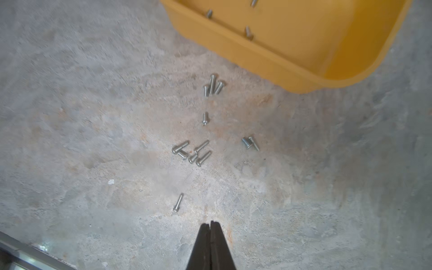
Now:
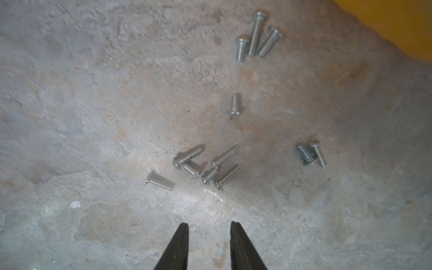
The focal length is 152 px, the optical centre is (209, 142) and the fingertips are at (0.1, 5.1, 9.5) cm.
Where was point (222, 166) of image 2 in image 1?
[200, 153]
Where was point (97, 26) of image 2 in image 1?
[136, 83]
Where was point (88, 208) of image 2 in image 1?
[119, 183]
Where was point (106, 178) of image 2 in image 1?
[132, 163]
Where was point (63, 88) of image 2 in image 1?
[115, 113]
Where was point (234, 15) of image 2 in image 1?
[202, 76]
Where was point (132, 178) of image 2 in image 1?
[147, 162]
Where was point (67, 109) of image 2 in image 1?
[115, 124]
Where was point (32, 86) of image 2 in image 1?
[98, 112]
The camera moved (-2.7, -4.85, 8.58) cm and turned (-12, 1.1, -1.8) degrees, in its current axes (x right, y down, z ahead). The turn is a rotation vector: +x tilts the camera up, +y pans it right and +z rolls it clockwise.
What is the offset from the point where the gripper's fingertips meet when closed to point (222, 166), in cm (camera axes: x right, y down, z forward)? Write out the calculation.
Same point in image 1: (200, 153)
Lens distortion: small
Corrected for the turn = (200, 153) rotated by (12, -1.1, 1.8) degrees = (197, 121)
Disparity in y = 121 − 166 = -45 px
Pixels from centre = 121 − 142 = -21 px
Depth = (focal length × move down − pixels from centre × move ahead) / disparity = (152 × (-4.85) − (-21) × 8.58) / (-45) = (-737.2 − (-180.18)) / (-45) = -557.02 / (-45) = 12.4 cm
Right of the camera ≈ 1.0 cm
Down from the camera ≈ 1.8 cm
Offset = (right, down, depth) − fingertips = (1.0, 1.8, 12.4) − (0.1, 5.1, 9.5) = (0.9, -3.3, 2.9) cm
Between the fingers? no
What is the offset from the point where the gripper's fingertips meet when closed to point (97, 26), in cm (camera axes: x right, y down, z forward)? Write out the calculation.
Same point in image 1: (136, 83)
Lens distortion: small
Corrected for the turn = (136, 83) rotated by (12, -1.1, 1.8) degrees = (126, 39)
Disparity in x = 126 − 97 = 29 px
Pixels from centre = 126 − 209 = -83 px
Depth = (focal length × move right − pixels from centre × move ahead) / disparity = (152 × (-2.7) − (-83) × 8.58) / 29 = (-410.4 − (-712.14)) / 29 = 301.74 / 29 = 10.4 cm
Right of the camera ≈ -7.7 cm
Down from the camera ≈ -7.4 cm
Offset = (right, down, depth) − fingertips = (-7.7, -7.4, 10.4) − (0.1, 5.1, 9.5) = (-7.8, -12.5, 0.9) cm
Between the fingers? no
